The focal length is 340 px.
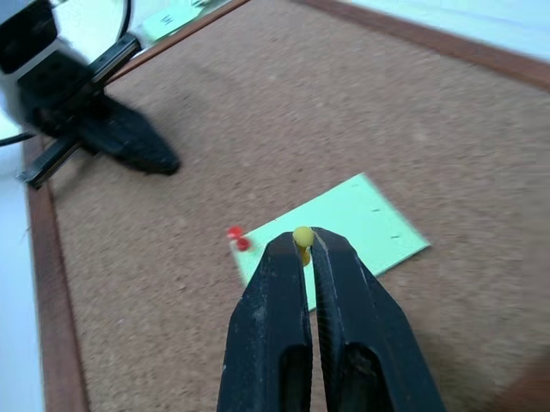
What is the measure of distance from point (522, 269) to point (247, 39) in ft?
0.868

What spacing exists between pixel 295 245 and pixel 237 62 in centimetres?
22.8

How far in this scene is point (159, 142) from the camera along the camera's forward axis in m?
0.210

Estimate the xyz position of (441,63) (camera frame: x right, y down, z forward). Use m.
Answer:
(0.103, -0.087, 0.202)

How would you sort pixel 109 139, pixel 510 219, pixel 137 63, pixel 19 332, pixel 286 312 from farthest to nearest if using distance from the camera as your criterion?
1. pixel 137 63
2. pixel 109 139
3. pixel 19 332
4. pixel 510 219
5. pixel 286 312

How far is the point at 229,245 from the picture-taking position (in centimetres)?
16.7

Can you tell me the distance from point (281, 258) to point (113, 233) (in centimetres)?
15.0

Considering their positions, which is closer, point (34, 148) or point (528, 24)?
point (528, 24)

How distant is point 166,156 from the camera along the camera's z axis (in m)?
0.207

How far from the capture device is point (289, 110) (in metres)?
0.217

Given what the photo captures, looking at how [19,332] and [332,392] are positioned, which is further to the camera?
[19,332]

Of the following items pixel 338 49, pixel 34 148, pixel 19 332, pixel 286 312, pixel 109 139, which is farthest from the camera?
pixel 34 148

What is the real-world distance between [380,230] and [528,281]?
0.181ft

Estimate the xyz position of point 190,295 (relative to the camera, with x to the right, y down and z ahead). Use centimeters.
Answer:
(-3.7, 4.1, 15.7)

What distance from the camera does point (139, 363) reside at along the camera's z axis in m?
0.144

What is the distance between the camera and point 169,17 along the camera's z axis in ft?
1.229

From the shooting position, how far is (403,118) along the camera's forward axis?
0.185m

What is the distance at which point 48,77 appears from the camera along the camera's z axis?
20.9cm

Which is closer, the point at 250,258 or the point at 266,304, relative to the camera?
the point at 266,304

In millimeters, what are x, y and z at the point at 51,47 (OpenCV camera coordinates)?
(-137, -101, 210)

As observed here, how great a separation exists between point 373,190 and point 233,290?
8.1 centimetres

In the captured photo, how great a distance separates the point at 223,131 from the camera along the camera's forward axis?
8.81 inches

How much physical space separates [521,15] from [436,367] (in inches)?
9.59
